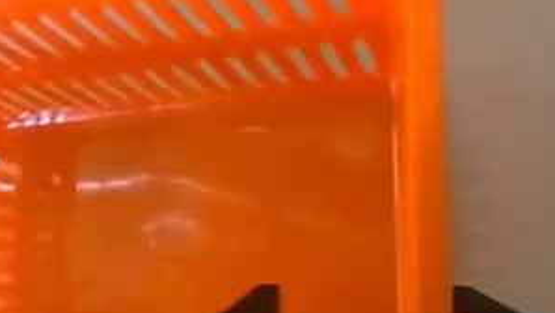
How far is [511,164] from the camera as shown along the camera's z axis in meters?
0.147

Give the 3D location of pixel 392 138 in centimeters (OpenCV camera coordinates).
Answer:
(2.9, -0.4, 15.4)

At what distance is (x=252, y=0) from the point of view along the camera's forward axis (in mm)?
123

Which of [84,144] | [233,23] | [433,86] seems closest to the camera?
[433,86]

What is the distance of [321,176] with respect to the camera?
0.159 m

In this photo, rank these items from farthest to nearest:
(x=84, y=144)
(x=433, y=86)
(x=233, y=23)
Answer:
(x=84, y=144) → (x=233, y=23) → (x=433, y=86)

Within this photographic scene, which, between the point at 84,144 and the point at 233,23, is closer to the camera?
the point at 233,23

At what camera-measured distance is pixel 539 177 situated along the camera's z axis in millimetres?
144

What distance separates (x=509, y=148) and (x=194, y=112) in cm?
8.7

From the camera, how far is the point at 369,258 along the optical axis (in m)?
0.150

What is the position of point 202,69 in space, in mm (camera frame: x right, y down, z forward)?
(-19, -21, 154)

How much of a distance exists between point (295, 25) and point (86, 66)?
5.8 cm

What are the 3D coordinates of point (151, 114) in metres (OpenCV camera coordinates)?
(-0.037, -0.012, 0.182)

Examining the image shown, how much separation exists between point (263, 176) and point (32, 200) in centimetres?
7.8

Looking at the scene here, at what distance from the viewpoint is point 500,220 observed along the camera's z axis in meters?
0.145

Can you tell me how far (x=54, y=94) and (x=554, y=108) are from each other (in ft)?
0.438

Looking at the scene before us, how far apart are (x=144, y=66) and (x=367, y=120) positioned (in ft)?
0.190

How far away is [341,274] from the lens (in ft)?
0.496

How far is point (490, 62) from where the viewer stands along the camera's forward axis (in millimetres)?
155

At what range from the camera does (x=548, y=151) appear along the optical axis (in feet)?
0.473

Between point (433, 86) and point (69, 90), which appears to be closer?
point (433, 86)

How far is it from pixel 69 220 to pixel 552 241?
137 mm
